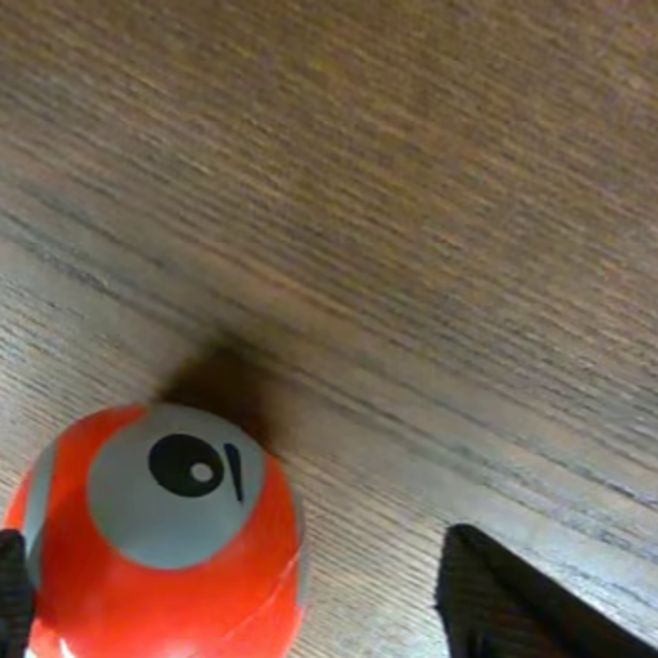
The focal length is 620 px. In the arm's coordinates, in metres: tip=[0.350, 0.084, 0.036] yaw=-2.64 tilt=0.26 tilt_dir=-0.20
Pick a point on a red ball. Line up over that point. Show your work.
Red ball: at (154, 511)
Going straight down, the gripper lands at: (236, 560)
Error right in the picture: about -0.012 m
Error up in the picture: about 0.008 m
Picture right, in the arm's axes = (cos(yaw), sin(yaw)) = (cos(-2.64), sin(-2.64)) = (-0.877, -0.481)
Picture up, in the arm's axes = (-sin(yaw), cos(yaw)) = (0.481, -0.877)
Move = error right * picture right + error up * picture up = -0.012 * (-0.877, -0.481) + 0.008 * (0.481, -0.877) = (0.014, -0.001) m
Goal = tip + move = (0.350, 0.084) + (0.014, -0.001) = (0.364, 0.083) m
Distance to move = sqrt(0.014^2 + (-0.001)^2) = 0.014 m
Already lined up (within 0.02 m)? 0.014 < 0.02, so yes
